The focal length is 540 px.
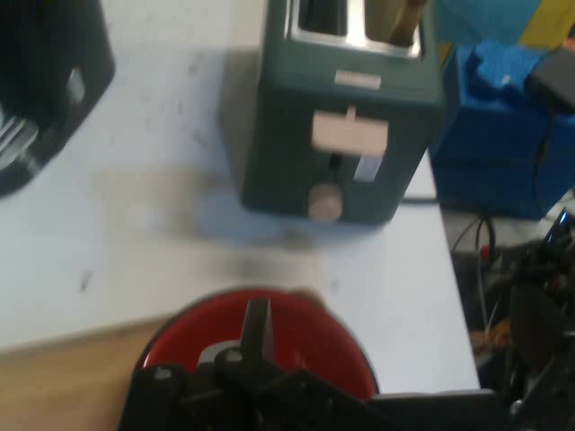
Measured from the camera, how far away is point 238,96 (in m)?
0.547

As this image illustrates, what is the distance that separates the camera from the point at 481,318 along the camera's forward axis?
786 millimetres

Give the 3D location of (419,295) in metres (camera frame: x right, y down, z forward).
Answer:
(0.110, 0.069, 0.459)

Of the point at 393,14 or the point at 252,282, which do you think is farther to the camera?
the point at 252,282

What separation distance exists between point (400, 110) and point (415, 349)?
193 mm

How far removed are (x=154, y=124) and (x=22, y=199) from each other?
0.133m

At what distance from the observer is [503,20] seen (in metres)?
1.222

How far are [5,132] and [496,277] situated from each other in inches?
26.36

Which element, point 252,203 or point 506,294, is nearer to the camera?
point 252,203

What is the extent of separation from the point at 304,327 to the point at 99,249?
18.2cm

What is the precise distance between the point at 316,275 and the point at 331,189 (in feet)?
0.250

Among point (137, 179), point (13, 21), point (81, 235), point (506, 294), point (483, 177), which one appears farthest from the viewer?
point (483, 177)

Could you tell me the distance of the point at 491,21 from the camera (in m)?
1.223

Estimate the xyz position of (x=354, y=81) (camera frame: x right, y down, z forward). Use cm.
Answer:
(4.3, -8.7, 35.4)

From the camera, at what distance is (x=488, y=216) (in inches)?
46.87

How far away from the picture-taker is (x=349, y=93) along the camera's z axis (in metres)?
0.350

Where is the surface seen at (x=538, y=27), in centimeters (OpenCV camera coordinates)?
(56.3, -42.2, 123.3)

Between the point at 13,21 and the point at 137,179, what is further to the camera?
the point at 137,179

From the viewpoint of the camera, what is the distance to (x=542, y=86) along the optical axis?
92.3 cm

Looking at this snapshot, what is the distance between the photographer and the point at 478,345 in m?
0.765

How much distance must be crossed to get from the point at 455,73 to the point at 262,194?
2.252ft

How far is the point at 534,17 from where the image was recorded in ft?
3.987

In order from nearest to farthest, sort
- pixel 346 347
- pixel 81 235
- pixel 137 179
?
pixel 346 347, pixel 81 235, pixel 137 179
